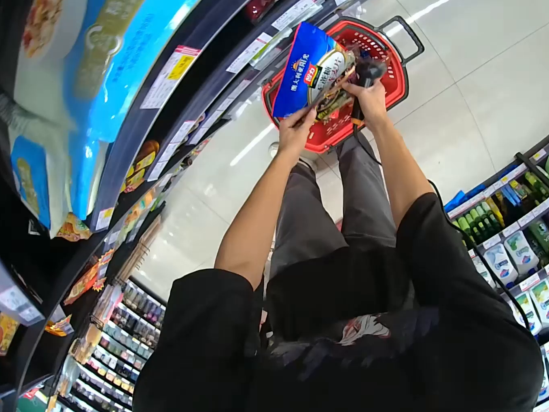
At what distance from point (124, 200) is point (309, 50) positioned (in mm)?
660

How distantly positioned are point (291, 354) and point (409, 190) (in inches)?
12.11

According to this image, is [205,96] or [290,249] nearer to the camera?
[205,96]

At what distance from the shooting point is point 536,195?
2.268ft

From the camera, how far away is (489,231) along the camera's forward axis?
879 millimetres

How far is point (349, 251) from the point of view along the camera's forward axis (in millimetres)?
531

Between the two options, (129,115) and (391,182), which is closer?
(129,115)

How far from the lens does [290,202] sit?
2.788 feet

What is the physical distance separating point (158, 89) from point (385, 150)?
39.2 centimetres

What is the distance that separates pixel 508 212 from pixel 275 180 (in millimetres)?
1240

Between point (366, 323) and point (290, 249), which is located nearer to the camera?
point (366, 323)

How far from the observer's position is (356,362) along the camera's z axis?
8.07 inches

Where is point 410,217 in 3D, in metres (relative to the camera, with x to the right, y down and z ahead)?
(0.214, 0.018, 0.352)

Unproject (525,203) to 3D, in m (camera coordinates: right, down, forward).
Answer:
(1.216, -0.006, 0.747)

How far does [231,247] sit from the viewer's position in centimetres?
39.4

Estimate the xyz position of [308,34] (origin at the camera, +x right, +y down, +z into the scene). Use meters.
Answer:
(0.073, -0.456, 0.544)

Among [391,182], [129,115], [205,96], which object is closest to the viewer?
[129,115]

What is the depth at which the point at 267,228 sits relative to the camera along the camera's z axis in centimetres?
43.6

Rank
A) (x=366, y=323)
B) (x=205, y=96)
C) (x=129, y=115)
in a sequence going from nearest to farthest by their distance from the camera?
(x=129, y=115), (x=366, y=323), (x=205, y=96)

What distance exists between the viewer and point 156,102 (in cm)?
28.0

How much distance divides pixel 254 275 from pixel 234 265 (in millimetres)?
34

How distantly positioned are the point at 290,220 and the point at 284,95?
1.201ft

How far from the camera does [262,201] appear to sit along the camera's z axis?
0.449 metres
